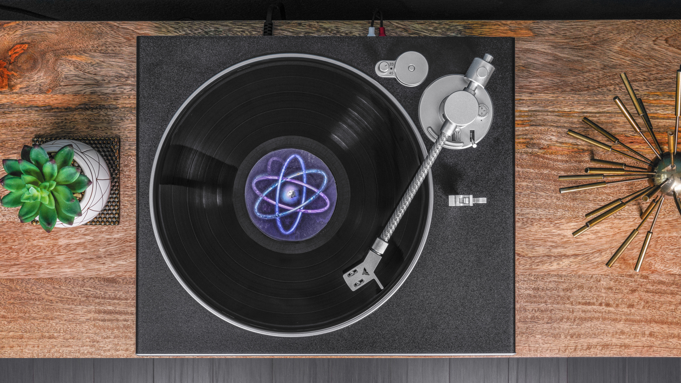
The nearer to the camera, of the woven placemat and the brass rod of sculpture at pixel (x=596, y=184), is the brass rod of sculpture.
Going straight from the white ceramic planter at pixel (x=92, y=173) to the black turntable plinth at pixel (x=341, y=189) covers 27.9 centimetres.
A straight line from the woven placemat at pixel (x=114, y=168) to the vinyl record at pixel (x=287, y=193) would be 22.2 centimetres long.
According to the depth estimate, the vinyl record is 53.9 centimetres from the camera.
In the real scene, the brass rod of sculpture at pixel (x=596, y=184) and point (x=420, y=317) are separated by 23.1 centimetres, point to point.
